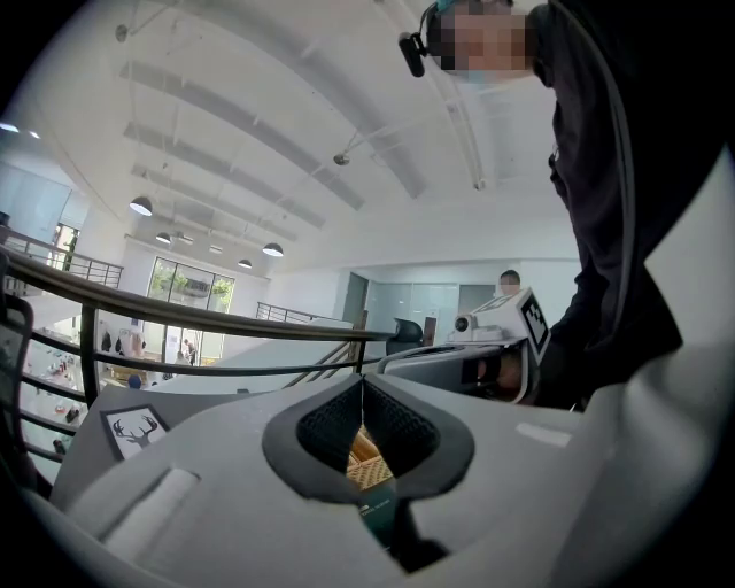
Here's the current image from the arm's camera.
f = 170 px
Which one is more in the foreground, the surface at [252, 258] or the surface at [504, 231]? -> The surface at [504, 231].
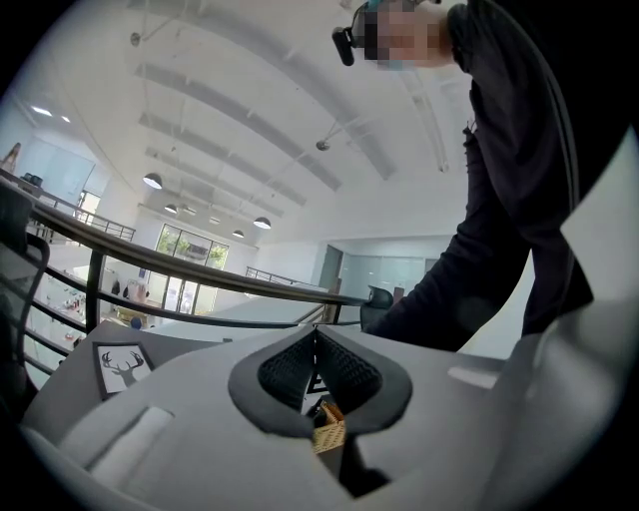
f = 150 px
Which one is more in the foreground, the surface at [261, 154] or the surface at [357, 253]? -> The surface at [261, 154].
